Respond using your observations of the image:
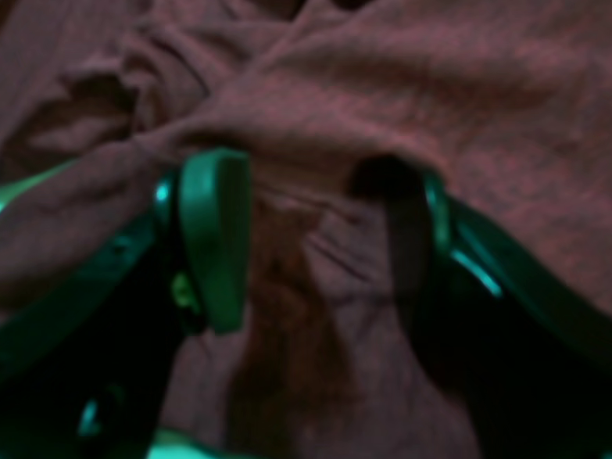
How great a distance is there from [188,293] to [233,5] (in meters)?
0.094

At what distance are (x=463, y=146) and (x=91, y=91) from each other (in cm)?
12.2

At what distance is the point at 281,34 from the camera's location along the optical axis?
4.76 inches

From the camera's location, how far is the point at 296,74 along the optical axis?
4.47 inches

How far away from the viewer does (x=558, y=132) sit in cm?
10.0

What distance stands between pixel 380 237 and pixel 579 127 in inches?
2.12

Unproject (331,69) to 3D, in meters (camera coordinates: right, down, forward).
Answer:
(0.007, -0.042, 0.111)

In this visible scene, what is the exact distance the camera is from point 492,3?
0.106 m

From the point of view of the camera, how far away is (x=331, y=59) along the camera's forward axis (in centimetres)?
11.0

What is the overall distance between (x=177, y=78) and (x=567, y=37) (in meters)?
0.108

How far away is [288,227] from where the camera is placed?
11.0 cm

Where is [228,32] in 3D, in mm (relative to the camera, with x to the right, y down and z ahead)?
(-23, -59, 126)

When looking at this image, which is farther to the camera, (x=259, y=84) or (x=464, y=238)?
(x=259, y=84)

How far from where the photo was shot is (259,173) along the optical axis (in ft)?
0.365

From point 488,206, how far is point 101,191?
0.105 m

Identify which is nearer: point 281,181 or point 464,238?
point 464,238

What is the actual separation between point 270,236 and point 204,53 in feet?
0.202

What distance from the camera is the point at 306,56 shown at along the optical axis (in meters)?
0.112

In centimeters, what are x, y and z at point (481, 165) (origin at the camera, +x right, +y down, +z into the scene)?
(4.3, -1.6, 10.4)

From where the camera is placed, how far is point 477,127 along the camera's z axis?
10.5cm
